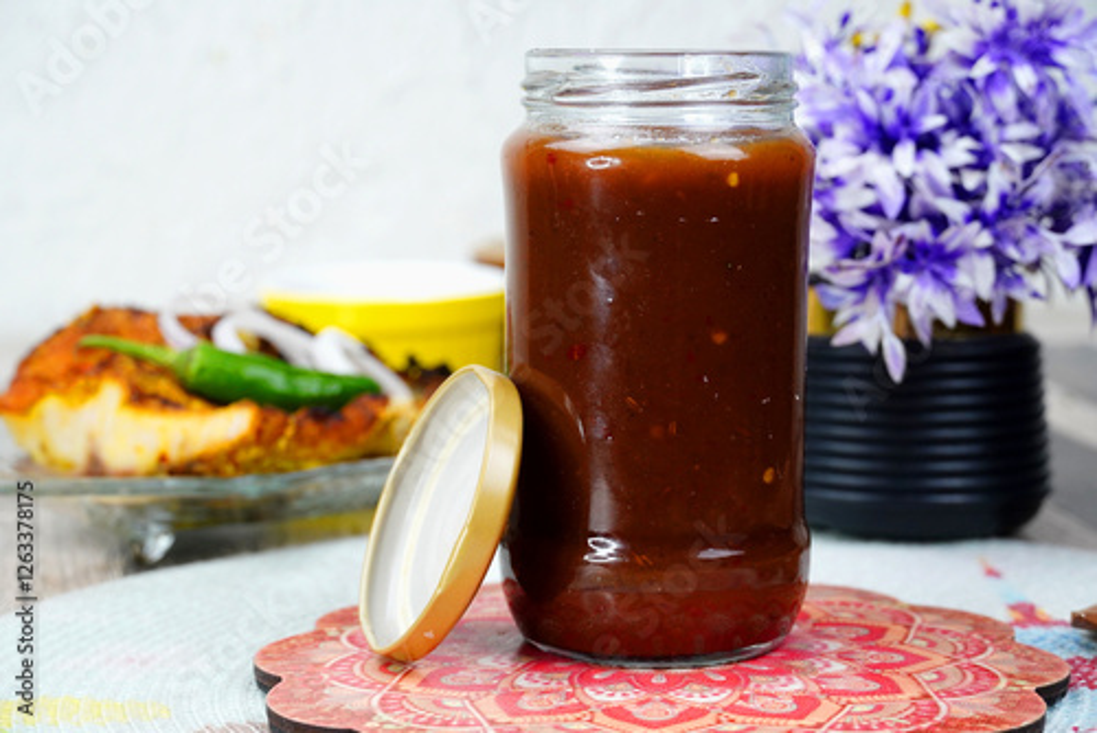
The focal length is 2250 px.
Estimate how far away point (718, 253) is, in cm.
51.7
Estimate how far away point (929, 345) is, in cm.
66.4
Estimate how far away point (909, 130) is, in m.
0.623
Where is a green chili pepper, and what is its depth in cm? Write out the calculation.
Position in the image: (244, 376)
Endpoints: (82, 345), (378, 391)
Size in pixels = √((378 - 82)² + (391 - 345)²) = 300 px
Real size ≈ 9.1 cm
Depth = focal length × real size / size in pixels = 2250 × 9.1 / 300 = 68.2 cm
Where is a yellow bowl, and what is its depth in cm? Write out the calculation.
Position in the image: (400, 308)
Endpoints: (259, 288), (501, 323)
Size in pixels = √((501 - 259)² + (323 - 288)²) = 245 px
Real size ≈ 8.3 cm
Depth = focal length × real size / size in pixels = 2250 × 8.3 / 245 = 76.2 cm
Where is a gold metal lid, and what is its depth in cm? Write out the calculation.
Position in the image: (442, 514)
Endpoints: (391, 655), (492, 371)
Size in pixels = √((492 - 391)² + (655 - 371)²) = 301 px
Real size ≈ 7.2 cm
Depth = focal length × real size / size in pixels = 2250 × 7.2 / 301 = 53.8 cm
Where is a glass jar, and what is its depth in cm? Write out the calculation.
Position in the image: (657, 354)
Endpoints: (657, 55), (657, 661)
Size in pixels = 661 - 55 = 606 px
Real size ≈ 14.0 cm
Depth = focal length × real size / size in pixels = 2250 × 14.0 / 606 = 52.0 cm
